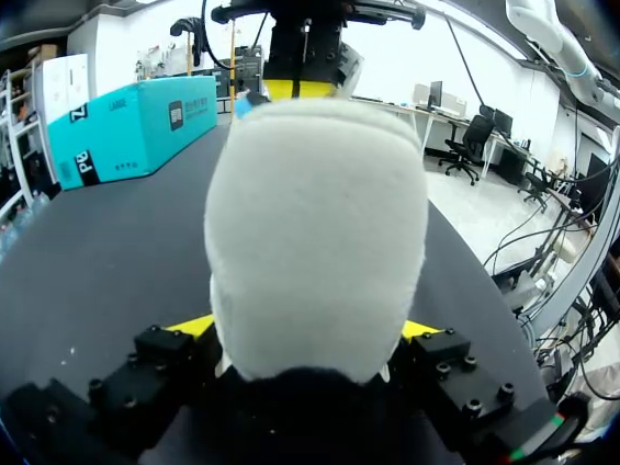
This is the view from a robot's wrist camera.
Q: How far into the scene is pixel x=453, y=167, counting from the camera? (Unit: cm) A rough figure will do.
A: 259 cm, roughly.
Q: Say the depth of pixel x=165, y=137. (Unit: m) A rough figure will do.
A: 0.33 m or so.
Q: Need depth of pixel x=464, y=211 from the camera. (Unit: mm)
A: Approximately 1876 mm.
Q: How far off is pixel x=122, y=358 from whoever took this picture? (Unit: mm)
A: It's about 91 mm away.
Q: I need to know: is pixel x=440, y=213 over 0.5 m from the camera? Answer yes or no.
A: no
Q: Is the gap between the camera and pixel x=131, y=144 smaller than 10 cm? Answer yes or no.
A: no
